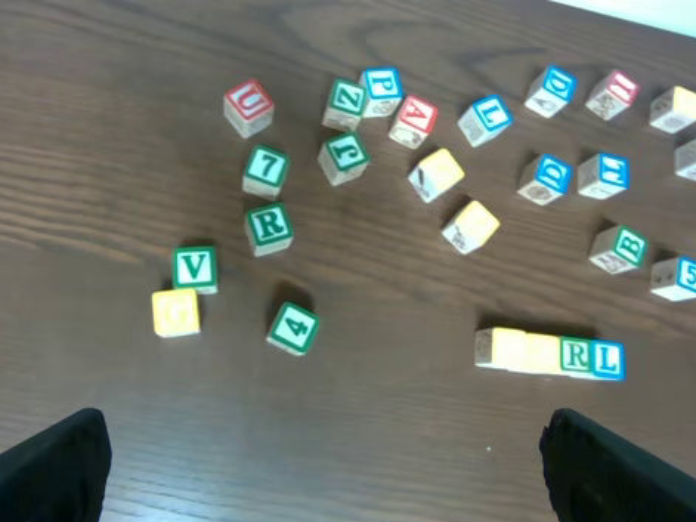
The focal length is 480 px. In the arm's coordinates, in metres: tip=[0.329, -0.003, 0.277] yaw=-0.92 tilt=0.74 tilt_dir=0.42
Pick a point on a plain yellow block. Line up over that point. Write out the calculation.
Plain yellow block: pixel (173, 302)
Spot straight below the gripper: (245, 404)
Error right in the image ≈ -0.055 m
Error up in the image ≈ 0.071 m
Image right, in the arm's axes = (cos(yaw), sin(yaw)) = (cos(-0.92), sin(-0.92)) = (0.606, -0.796)
Image up, in the arm's axes = (-sin(yaw), cos(yaw)) = (0.796, 0.606)
Move = error right × image right + error up × image up = -0.055 × (0.606, -0.796) + 0.071 × (0.796, 0.606) = (0.023, 0.087) m
Target = tip + move = (0.329, -0.003) + (0.023, 0.087) = (0.352, 0.084) m
Distance to move = √(0.023² + 0.087²) = 0.090 m
Lined up already (within 0.02 m)? 0.090 ≥ 0.02, so no
